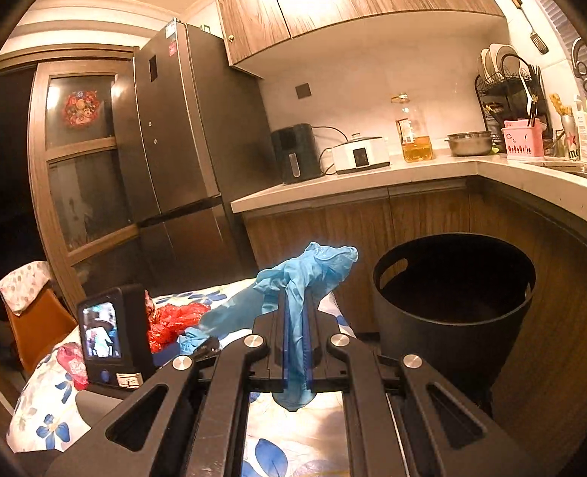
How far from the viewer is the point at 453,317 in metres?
0.324

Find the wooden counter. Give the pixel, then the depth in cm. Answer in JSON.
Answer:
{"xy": [371, 177], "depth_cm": 73.2}

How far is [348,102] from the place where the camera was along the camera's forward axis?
1148 millimetres

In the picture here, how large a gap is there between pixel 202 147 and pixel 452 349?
0.973 metres

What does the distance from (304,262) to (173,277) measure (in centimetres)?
124.4

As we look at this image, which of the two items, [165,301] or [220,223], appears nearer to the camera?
[165,301]

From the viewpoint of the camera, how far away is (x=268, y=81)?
1.259 meters

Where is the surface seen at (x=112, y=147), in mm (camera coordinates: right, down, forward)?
(-1144, -577, 1061)

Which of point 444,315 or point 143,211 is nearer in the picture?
point 444,315

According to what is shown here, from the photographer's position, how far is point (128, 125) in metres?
0.929

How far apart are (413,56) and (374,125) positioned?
529 mm

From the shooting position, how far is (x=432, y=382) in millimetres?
51

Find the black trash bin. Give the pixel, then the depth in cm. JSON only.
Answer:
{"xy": [428, 350], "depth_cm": 17.6}

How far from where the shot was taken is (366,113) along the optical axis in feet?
3.721

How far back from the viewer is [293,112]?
4.211ft

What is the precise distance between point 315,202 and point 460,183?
0.538 m

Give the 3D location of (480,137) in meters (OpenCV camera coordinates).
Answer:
(0.859, -0.463, 0.734)

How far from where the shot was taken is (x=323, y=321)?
0.305ft

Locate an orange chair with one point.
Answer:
(36, 316)

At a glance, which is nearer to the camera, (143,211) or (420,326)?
(420,326)
